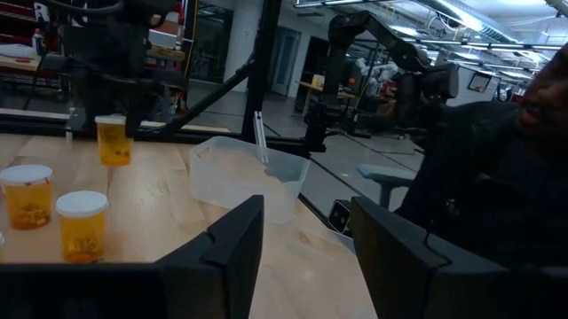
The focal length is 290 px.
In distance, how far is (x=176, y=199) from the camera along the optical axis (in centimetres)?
47.3

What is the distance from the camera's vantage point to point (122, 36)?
0.358 metres

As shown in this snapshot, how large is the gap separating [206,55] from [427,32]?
3664 millimetres

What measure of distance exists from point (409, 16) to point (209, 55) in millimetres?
3351

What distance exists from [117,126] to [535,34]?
5.907 m

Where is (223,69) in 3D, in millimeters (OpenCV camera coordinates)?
(-1067, -1574, 4856)

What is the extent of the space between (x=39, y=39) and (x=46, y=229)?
8.478 feet

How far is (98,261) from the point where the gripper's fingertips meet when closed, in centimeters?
30.8

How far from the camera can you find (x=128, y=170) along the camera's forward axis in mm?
528

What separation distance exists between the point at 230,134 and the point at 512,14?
5.370m

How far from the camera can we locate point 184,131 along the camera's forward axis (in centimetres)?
74.6

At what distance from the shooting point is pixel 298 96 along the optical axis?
499.1 cm

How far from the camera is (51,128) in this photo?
60.2 centimetres

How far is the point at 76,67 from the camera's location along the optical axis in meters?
0.367

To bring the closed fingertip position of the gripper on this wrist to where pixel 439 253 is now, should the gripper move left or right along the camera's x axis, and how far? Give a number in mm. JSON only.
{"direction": "right", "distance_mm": 24}

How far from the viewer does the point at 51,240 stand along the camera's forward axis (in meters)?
0.329

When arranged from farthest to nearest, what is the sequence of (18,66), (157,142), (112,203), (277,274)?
1. (18,66)
2. (157,142)
3. (112,203)
4. (277,274)

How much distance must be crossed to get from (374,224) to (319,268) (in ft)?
1.100

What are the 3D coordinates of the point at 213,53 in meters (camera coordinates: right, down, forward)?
(-1.200, -1.796, 4.722)

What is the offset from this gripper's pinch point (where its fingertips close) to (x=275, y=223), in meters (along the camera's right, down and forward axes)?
(-0.028, 0.082, 0.364)

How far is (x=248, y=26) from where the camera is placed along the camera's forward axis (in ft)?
15.522

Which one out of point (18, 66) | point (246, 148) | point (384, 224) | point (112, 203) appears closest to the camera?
point (384, 224)

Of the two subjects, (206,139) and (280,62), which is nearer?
(206,139)

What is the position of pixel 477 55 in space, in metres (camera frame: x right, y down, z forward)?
(3.131, -1.750, 4.643)

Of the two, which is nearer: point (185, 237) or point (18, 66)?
point (185, 237)

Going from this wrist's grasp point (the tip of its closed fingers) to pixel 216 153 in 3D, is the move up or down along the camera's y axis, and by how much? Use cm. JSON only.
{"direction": "up", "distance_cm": 3.5}

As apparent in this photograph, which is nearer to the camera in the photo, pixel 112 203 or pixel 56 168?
pixel 112 203
